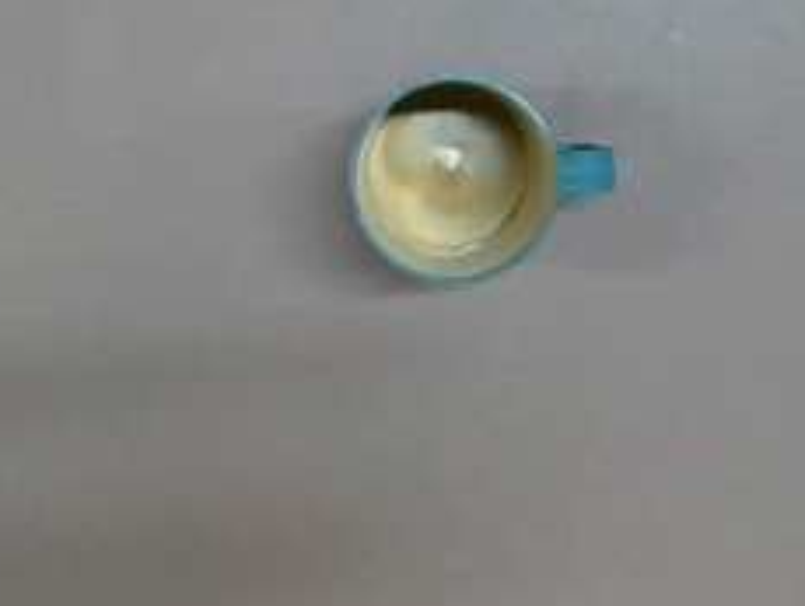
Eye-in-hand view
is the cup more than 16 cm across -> nope
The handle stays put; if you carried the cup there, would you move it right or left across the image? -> right
